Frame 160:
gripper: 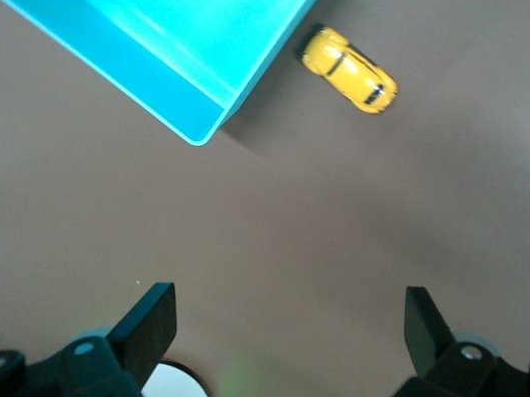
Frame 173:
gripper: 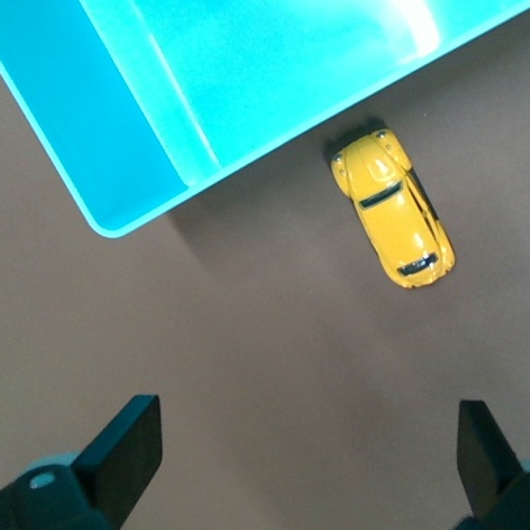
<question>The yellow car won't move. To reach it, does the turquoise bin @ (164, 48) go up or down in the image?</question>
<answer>Down</answer>
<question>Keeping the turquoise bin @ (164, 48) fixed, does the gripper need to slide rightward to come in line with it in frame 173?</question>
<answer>No</answer>
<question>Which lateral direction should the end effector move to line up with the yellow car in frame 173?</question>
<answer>Right</answer>
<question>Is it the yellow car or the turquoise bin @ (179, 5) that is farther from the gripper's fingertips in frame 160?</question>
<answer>The turquoise bin</answer>
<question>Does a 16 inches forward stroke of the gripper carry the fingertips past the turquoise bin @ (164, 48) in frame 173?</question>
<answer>Yes</answer>
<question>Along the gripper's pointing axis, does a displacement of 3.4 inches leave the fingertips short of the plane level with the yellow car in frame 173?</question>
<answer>Yes</answer>
